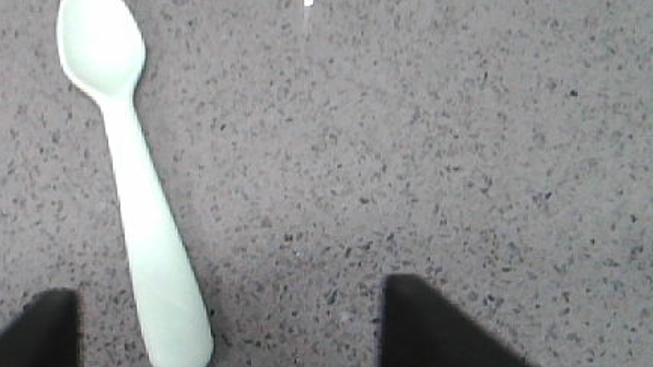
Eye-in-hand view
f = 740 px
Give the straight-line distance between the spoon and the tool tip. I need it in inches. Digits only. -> 7.7
